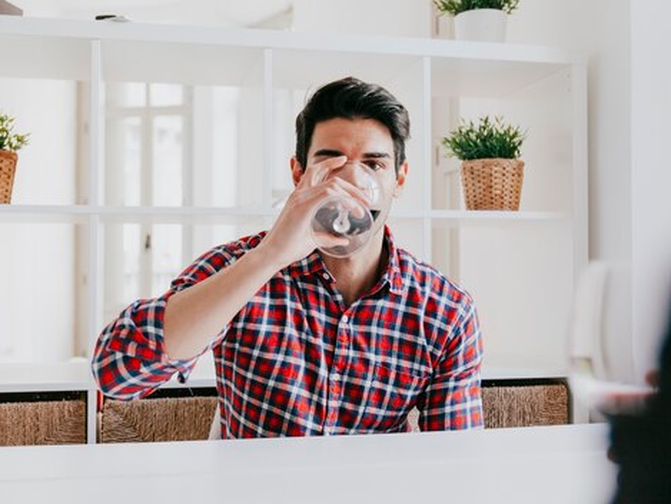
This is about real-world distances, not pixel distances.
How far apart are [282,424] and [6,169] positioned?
961 mm

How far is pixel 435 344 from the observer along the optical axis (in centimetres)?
128

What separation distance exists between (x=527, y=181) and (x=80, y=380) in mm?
1343

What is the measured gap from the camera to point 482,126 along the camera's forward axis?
1953 mm

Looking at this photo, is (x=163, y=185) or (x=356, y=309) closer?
(x=356, y=309)

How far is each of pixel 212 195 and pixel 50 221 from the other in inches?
166

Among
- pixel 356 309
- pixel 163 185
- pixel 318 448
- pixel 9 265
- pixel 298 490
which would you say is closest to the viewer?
pixel 298 490

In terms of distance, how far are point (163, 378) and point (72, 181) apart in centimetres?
557

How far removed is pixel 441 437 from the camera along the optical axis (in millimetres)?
504

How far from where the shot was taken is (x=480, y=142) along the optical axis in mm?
1968

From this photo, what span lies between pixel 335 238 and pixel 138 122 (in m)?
5.91

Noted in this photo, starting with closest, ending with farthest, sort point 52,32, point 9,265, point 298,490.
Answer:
1. point 298,490
2. point 52,32
3. point 9,265

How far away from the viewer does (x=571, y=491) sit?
296 mm

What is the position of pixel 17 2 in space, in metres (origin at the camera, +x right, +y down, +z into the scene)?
(-2.02, -1.59, 4.73)

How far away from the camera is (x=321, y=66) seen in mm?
1932

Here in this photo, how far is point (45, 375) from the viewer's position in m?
1.74

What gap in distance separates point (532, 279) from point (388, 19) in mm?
1865

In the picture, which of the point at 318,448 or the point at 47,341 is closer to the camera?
the point at 318,448

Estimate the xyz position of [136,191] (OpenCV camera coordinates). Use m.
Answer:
(-1.67, -0.51, 6.31)

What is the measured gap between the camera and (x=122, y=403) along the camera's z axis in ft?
5.54

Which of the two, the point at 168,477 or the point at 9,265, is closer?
the point at 168,477

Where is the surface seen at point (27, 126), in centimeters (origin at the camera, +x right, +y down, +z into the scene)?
(-209, -85, 507)

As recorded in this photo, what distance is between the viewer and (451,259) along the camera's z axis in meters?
3.08
